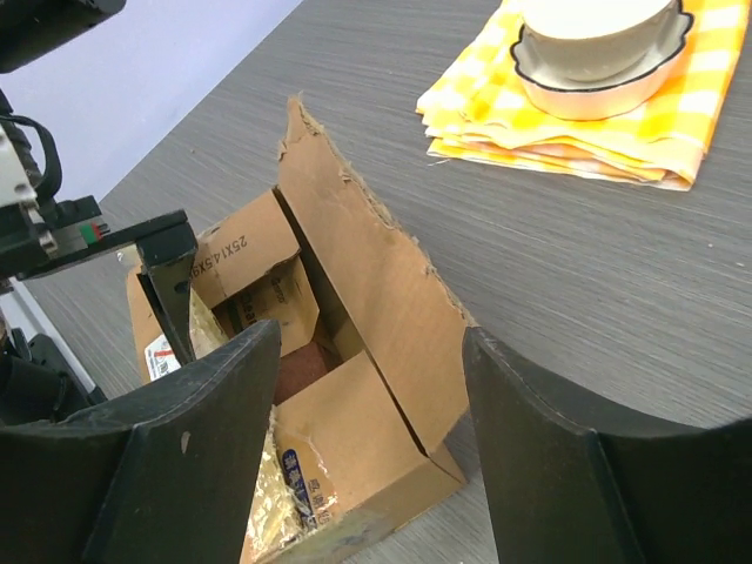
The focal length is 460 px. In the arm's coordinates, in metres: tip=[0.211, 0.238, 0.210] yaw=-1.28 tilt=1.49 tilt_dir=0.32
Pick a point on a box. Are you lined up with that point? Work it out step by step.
Box: pixel (314, 257)
Going straight down, the gripper lands at: (438, 420)
Gap right in the picture ≈ -0.090 m
Gap up in the picture ≈ 0.139 m
Picture right, in the arm's axes = (cos(yaw), sin(yaw)) = (cos(-1.28), sin(-1.28)) = (0.287, -0.958)
Picture up, in the arm's axes = (-sin(yaw), cos(yaw)) = (0.958, 0.287)
Move = gap right × picture right + gap up × picture up = -0.090 × (0.287, -0.958) + 0.139 × (0.958, 0.287) = (0.107, 0.126) m
Goal = tip + move = (0.211, 0.238) + (0.107, 0.126) = (0.318, 0.364) m
Length of the move = √(0.107² + 0.126²) = 0.165 m
Lined up (within 0.02 m)? 0.165 ≥ 0.02, so no
